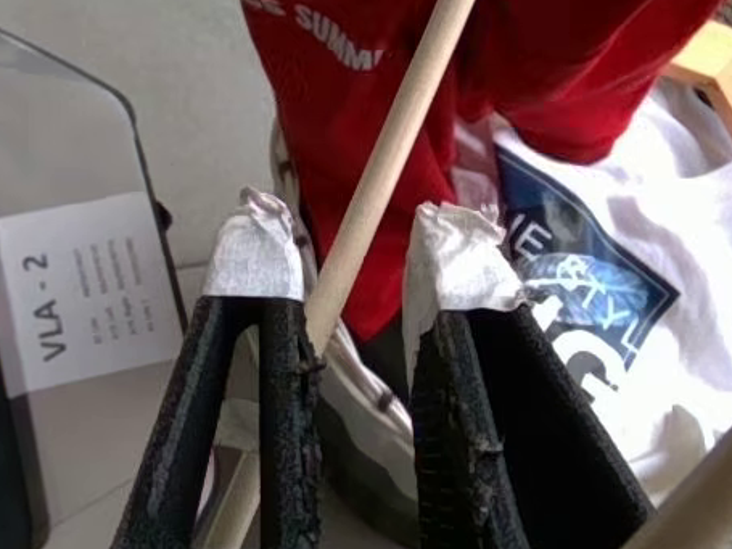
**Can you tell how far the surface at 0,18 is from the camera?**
0.900 m

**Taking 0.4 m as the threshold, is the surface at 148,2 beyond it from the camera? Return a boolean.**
true

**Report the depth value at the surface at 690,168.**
0.607 m

